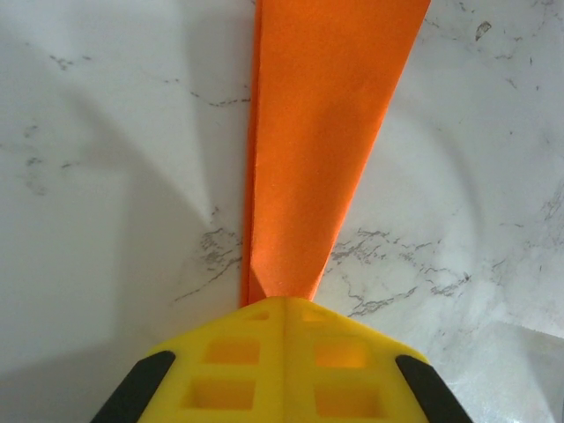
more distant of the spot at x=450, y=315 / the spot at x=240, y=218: The spot at x=450, y=315
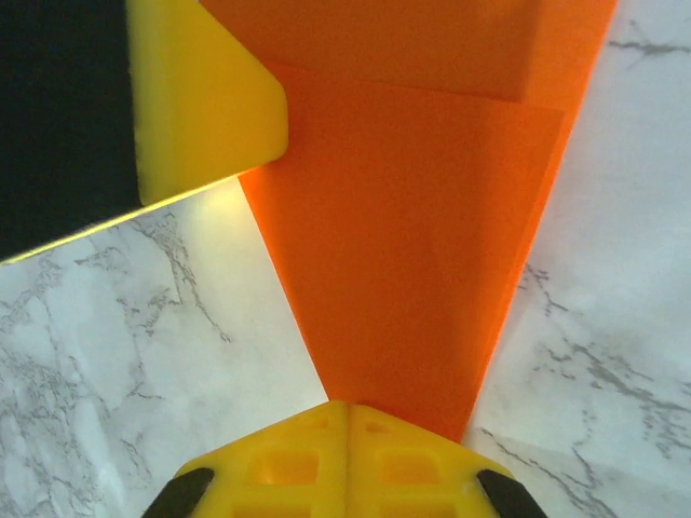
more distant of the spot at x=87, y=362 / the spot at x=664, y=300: The spot at x=87, y=362
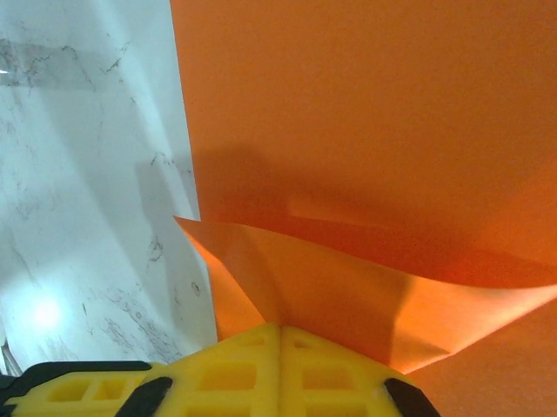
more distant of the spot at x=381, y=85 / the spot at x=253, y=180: The spot at x=253, y=180
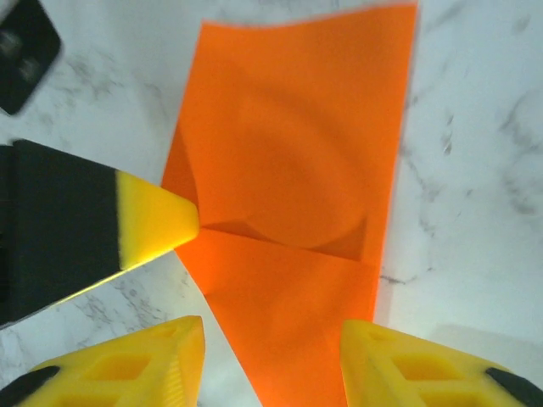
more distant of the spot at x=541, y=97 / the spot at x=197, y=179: The spot at x=197, y=179
